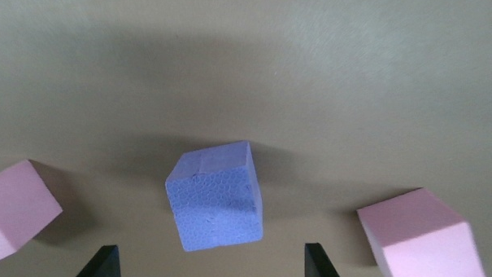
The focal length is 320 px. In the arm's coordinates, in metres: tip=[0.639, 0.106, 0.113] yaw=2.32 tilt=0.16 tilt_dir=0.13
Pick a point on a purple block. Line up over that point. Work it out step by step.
Purple block: at (212, 186)
Spot straight below the gripper: (224, 199)
Offset right in the image ≈ -0.009 m
Offset up in the image ≈ 0.010 m
Image right, in the arm's axes = (cos(yaw), sin(yaw)) = (cos(2.32), sin(2.32)) = (-0.681, 0.732)
Image up, in the arm's axes = (-sin(yaw), cos(yaw)) = (-0.732, -0.681)
Move = offset right · image right + offset up · image up = -0.009 · (-0.681, 0.732) + 0.010 · (-0.732, -0.681) = (-0.001, -0.013) m
Goal = tip + move = (0.639, 0.106) + (-0.001, -0.013) = (0.638, 0.093) m
Distance to move = √((-0.001)² + (-0.013)²) = 0.013 m
Already lined up (within 0.02 m)? 0.013 < 0.02, so yes
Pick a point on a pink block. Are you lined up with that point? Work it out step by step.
Pink block: at (14, 205)
Spot straight below the gripper: (224, 199)
Offset right in the image ≈ -0.177 m
Offset up in the image ≈ -0.020 m
Image right, in the arm's axes = (cos(yaw), sin(yaw)) = (cos(2.32), sin(2.32)) = (-0.681, 0.732)
Image up, in the arm's axes = (-sin(yaw), cos(yaw)) = (-0.732, -0.681)
Move = offset right · image right + offset up · image up = -0.177 · (-0.681, 0.732) + (-0.020) · (-0.732, -0.681) = (0.135, -0.116) m
Goal = tip + move = (0.639, 0.106) + (0.135, -0.116) = (0.774, -0.010) m
Distance to move = √(0.135² + (-0.116)²) = 0.178 m
Lined up (within 0.02 m)? 0.178 ≥ 0.02, so no
